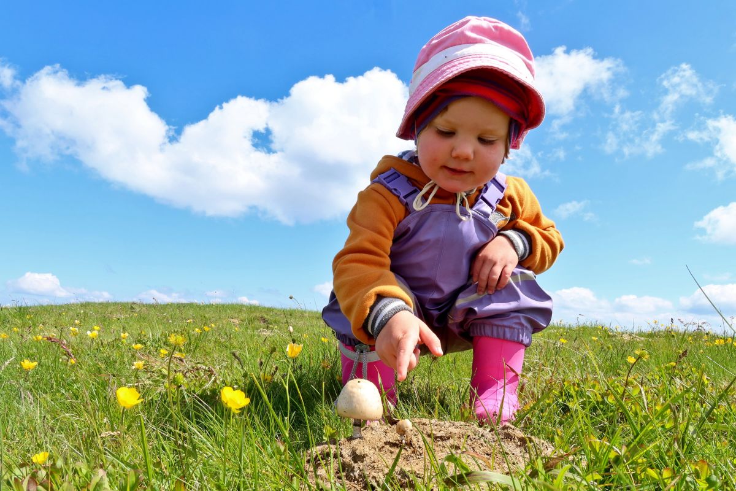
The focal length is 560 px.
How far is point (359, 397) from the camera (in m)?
0.55
